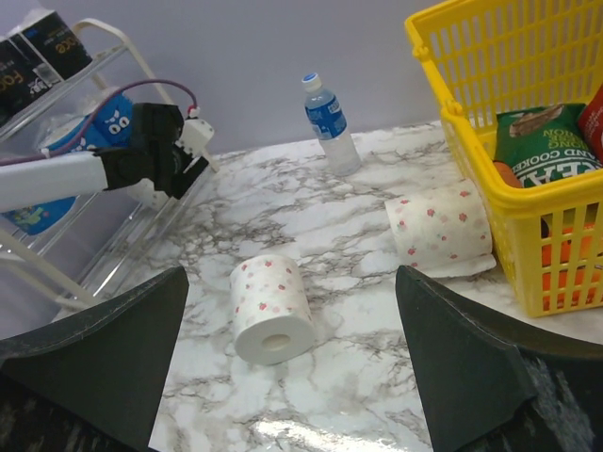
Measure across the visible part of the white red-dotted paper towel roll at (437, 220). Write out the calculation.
Actual size: about 11.8 cm
Endpoints: (430, 190), (452, 276)
Apparent size = sqrt((452 - 430)^2 + (276 - 190)^2) = 89 px
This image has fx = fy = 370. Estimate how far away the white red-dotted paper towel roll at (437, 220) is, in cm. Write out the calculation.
Depth = focal length * actual size / apparent size = 370 * 11.8 / 89 = 49.1 cm
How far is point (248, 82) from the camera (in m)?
0.855
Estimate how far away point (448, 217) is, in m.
0.462
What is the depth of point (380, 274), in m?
0.563
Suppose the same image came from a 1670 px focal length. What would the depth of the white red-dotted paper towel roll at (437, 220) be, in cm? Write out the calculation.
Depth = focal length * actual size / apparent size = 1670 * 11.8 / 89 = 221.4 cm
